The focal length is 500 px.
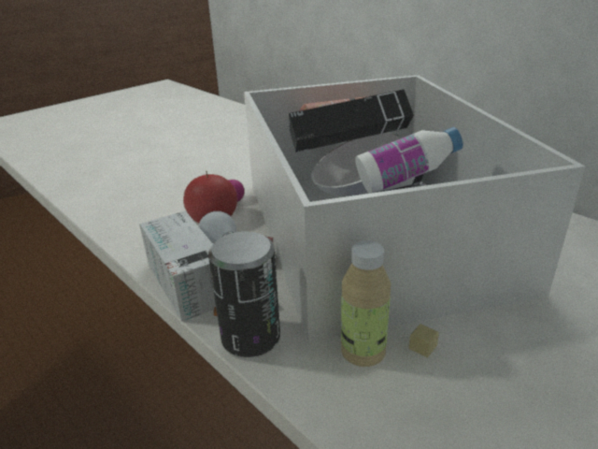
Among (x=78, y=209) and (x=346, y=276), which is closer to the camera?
(x=346, y=276)

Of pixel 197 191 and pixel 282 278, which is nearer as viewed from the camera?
pixel 282 278

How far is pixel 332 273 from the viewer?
507 mm

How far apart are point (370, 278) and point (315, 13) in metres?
0.99

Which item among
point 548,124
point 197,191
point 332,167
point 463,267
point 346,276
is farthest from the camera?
point 548,124

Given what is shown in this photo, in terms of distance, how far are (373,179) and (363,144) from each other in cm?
20.4

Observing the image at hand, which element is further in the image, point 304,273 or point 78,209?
point 78,209

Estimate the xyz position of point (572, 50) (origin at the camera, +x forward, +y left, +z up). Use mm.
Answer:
(862, -473, 300)

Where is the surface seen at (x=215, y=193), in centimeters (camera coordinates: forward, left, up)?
(72.8, 12.2, 4.6)

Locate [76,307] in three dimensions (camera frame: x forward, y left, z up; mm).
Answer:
(2067, 925, -343)

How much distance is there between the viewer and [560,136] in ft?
3.05

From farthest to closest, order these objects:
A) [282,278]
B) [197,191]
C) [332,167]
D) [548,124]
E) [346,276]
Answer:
1. [548,124]
2. [332,167]
3. [197,191]
4. [282,278]
5. [346,276]

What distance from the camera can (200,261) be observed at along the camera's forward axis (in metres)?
0.57

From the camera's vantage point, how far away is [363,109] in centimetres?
71.3

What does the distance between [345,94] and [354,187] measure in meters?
0.23

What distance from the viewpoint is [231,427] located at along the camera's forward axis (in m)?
1.54

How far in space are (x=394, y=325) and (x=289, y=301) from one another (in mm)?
130

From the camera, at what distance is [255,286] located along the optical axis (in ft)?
1.58

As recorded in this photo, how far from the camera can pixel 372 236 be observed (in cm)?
49.5

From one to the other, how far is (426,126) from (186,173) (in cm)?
44.6

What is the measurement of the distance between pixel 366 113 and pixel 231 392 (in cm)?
123.0

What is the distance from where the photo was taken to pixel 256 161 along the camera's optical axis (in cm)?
77.0

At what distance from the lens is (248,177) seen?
0.92 meters
